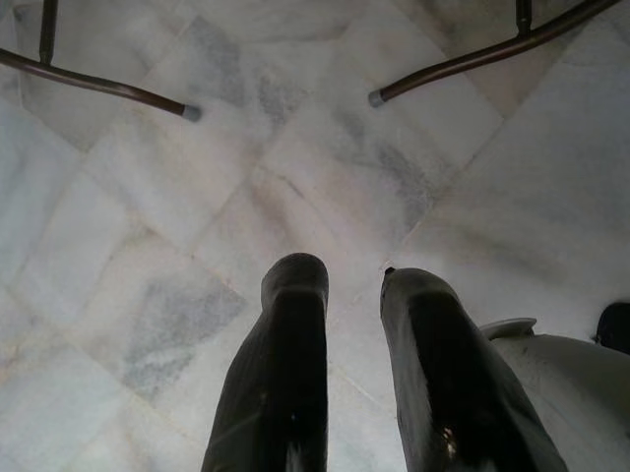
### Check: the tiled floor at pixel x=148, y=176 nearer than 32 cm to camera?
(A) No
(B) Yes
A

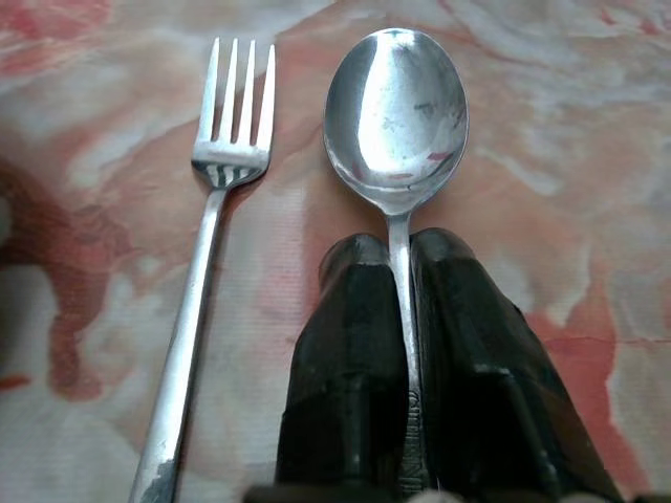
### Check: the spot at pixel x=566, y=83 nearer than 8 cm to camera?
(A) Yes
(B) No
B

